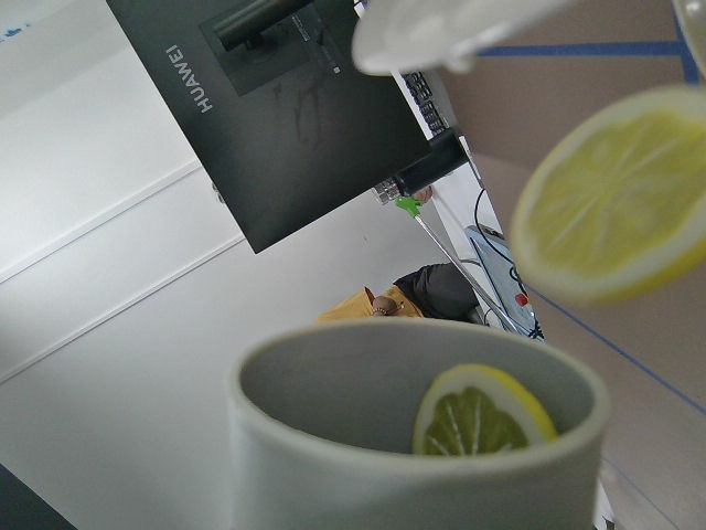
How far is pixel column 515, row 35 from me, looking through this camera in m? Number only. 0.477
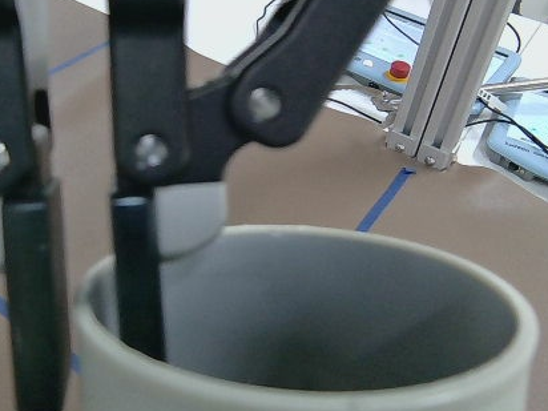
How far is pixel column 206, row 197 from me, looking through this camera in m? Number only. 0.104
